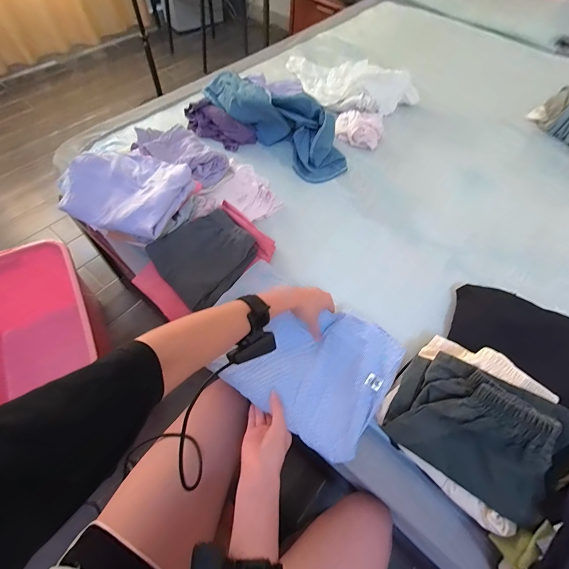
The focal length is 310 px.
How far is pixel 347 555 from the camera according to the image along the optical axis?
0.461m

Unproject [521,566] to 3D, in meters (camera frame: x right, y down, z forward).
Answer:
(0.275, 0.326, 0.363)

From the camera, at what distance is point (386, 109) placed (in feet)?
3.059

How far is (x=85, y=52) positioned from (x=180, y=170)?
207.2 cm

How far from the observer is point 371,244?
0.705 m

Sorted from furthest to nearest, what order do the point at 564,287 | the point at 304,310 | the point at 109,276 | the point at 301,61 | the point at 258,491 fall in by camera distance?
1. the point at 109,276
2. the point at 301,61
3. the point at 564,287
4. the point at 304,310
5. the point at 258,491

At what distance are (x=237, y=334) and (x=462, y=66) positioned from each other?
181.4cm

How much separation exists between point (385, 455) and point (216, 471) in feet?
0.897

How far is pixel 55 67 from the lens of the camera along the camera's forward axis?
1.891 meters

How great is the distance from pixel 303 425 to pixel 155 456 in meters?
0.247

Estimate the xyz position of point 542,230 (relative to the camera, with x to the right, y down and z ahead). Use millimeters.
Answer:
(610, -127, 742)

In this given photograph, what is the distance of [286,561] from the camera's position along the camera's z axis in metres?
0.478

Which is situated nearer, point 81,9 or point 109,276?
point 109,276

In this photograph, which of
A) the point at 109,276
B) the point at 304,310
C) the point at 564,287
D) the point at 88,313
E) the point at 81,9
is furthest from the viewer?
the point at 81,9

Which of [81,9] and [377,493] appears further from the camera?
[81,9]

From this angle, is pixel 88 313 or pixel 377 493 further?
pixel 88 313

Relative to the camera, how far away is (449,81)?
5.087 ft

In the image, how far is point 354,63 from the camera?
96.0 cm

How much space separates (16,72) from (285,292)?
102.26 inches

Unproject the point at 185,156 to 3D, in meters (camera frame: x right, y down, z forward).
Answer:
(-0.219, -0.283, 0.692)

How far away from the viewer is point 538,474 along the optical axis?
0.383m

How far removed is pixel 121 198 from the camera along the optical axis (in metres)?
0.587

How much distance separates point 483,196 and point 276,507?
0.808 m
